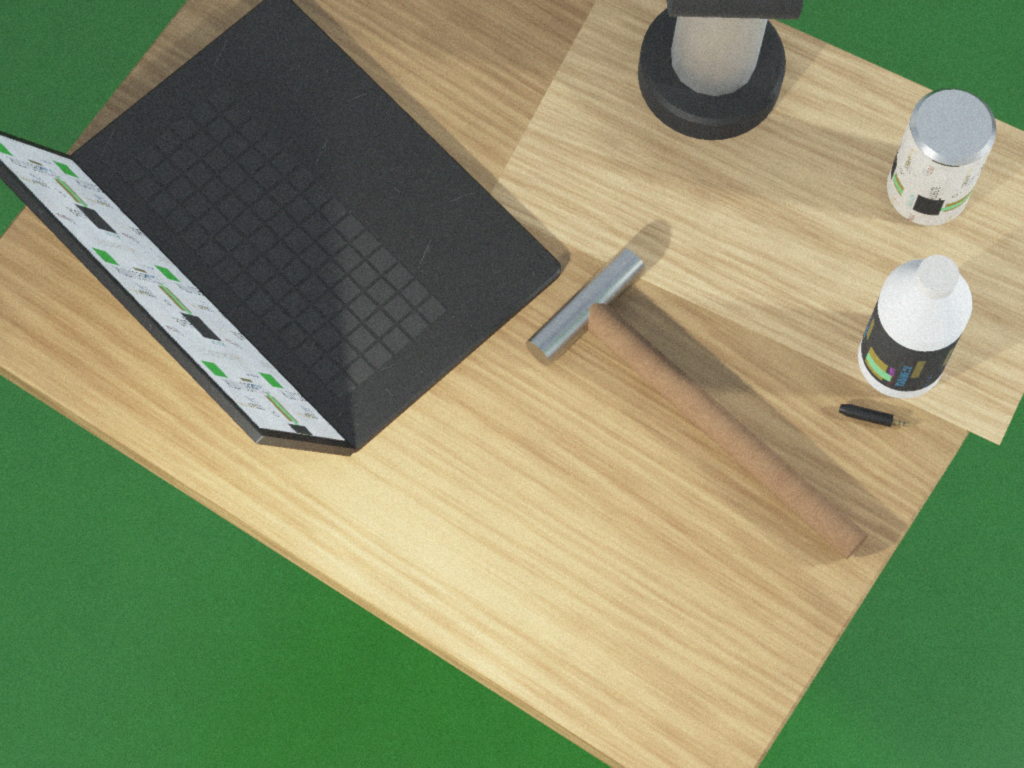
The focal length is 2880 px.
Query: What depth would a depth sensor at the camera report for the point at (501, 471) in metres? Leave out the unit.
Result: 2.21
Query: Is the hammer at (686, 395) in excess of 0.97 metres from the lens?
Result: yes
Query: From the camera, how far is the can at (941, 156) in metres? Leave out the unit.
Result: 2.19
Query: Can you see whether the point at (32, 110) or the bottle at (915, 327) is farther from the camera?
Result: point at (32, 110)
